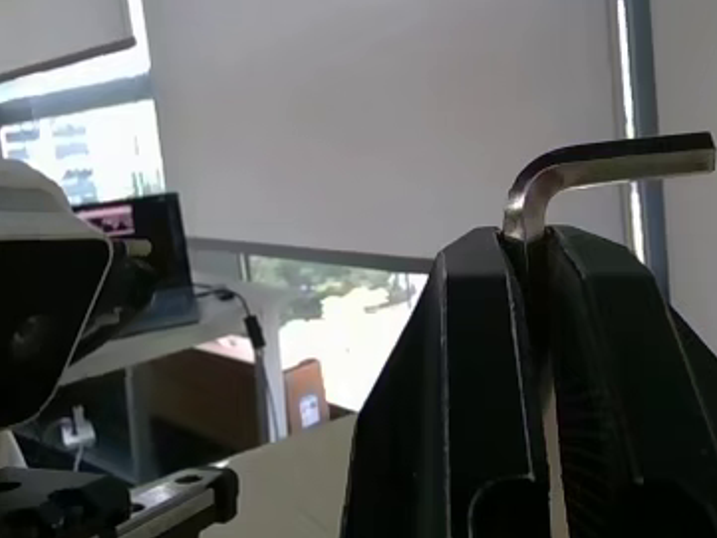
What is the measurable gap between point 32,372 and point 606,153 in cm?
10.0

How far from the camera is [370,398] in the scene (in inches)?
2.85

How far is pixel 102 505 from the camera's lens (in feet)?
0.48

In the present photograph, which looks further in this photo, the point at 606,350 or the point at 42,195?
the point at 42,195

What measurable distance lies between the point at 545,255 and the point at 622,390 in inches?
1.11

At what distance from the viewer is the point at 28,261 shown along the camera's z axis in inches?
5.01

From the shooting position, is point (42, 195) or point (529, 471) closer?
point (529, 471)

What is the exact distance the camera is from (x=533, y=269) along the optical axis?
89 mm

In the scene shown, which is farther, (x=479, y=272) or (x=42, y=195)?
(x=42, y=195)

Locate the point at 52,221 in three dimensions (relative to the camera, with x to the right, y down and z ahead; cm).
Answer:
(-5.1, -0.8, 13.3)

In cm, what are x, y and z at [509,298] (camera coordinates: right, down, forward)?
(1.5, 0.3, 7.6)

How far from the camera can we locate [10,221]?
0.13 meters

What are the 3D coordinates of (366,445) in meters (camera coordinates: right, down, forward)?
(0.001, 0.015, 0.068)

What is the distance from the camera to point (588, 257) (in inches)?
3.16

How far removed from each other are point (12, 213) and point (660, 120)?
0.79 m

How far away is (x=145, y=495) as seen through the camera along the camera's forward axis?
0.16 meters

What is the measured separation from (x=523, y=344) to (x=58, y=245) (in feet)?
0.29

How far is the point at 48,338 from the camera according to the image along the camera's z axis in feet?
0.45

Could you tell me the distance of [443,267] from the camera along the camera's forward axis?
0.08 metres

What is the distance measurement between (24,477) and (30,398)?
0.02 meters
